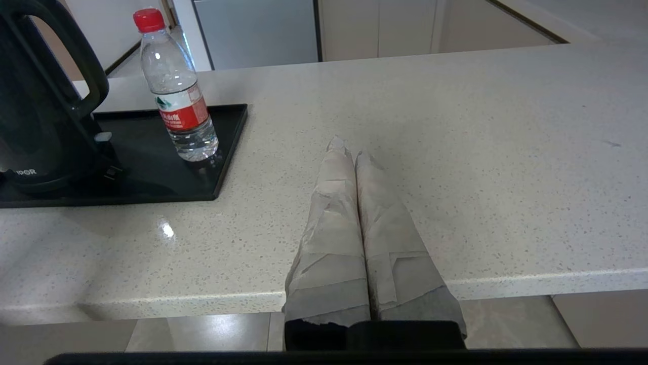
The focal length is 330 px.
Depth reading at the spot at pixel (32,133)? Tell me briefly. Around 42.0 centimetres.
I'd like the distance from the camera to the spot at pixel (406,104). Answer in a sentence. I'd estimate 55.8 centimetres.
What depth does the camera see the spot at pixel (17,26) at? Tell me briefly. Depth: 37.2 centimetres.
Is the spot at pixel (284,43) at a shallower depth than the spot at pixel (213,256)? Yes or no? No
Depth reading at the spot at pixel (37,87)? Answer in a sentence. It's about 40.2 centimetres away.
